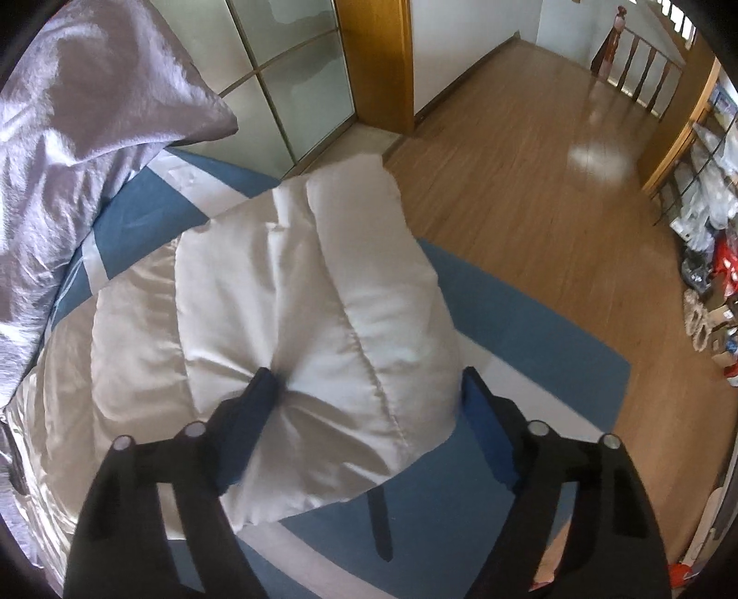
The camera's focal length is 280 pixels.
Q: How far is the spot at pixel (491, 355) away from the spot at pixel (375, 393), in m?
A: 0.063 m
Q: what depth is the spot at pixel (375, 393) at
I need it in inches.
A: 3.8 in
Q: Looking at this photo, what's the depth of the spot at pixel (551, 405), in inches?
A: 4.4 in
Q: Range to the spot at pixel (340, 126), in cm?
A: 115.4 cm
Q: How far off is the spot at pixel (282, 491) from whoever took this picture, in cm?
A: 9.5 cm
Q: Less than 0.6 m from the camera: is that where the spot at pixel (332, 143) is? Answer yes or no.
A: no
